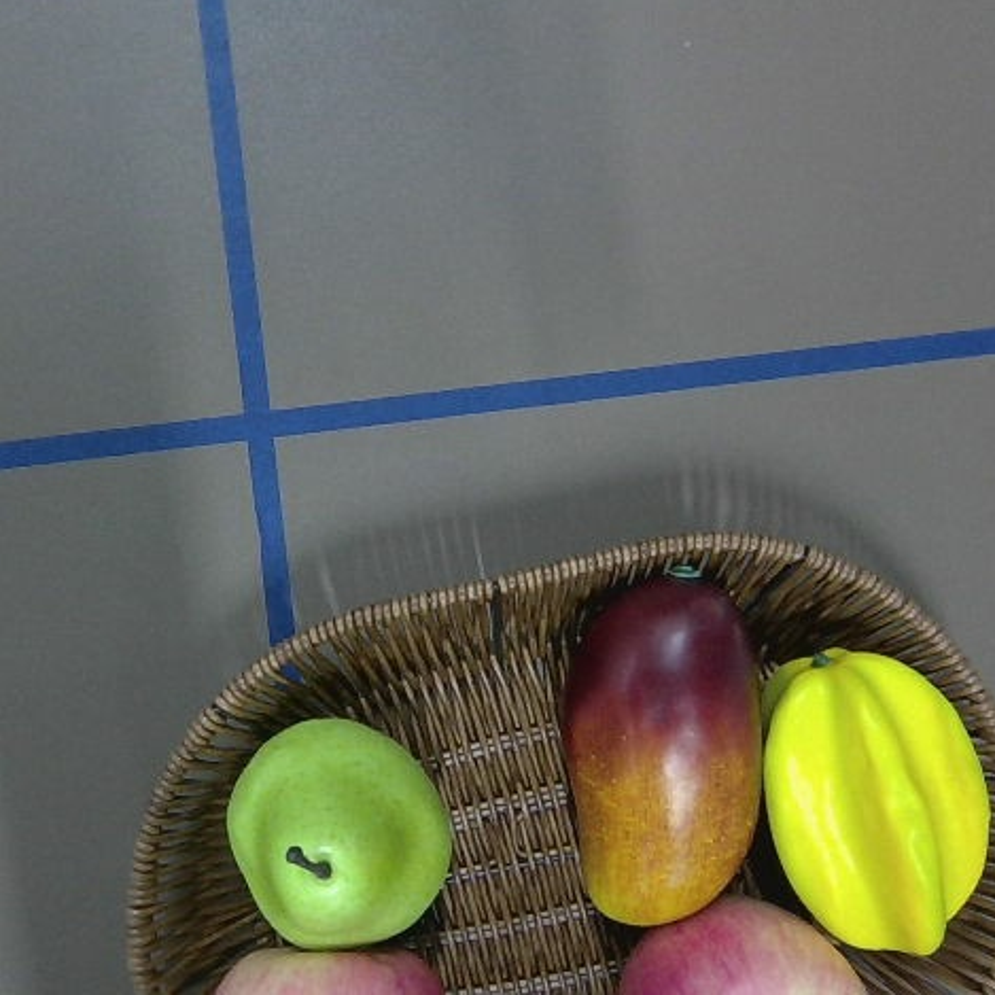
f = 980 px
Question: Which way should the red apple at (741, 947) be pushed to move it toward the middle of the photo, right or left?
Answer: left

Question: If you covered the right half of this photo with your hand, would most of the red apple still be visible?
Answer: no

Question: Would cropping away the right half of the photo leave the green fruit at (336, 819) in it?
Answer: yes

